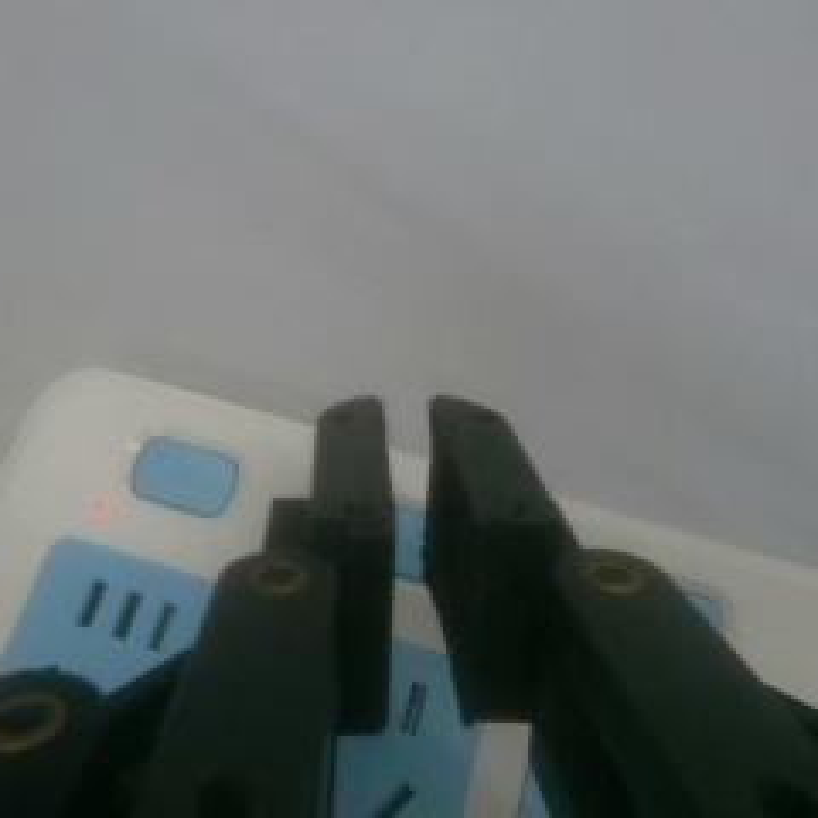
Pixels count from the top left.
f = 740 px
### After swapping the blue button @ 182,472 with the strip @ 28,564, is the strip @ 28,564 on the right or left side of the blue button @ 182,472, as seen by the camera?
Right.

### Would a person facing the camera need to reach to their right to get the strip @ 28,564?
Yes.

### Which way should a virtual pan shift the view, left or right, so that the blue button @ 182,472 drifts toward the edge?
Right.

